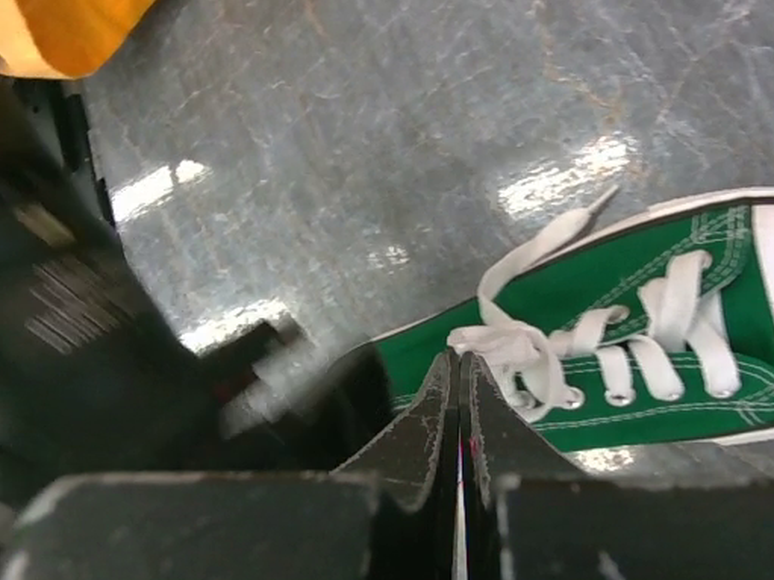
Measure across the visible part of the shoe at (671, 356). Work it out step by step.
True size: about 8.9 cm
Edge pixels: (659, 206), (678, 440)
Size in pixels = sqrt((678 - 659)^2 + (440 - 206)^2) = 235 px
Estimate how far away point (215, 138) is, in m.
0.35
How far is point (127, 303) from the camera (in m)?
0.14
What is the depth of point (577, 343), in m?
0.20
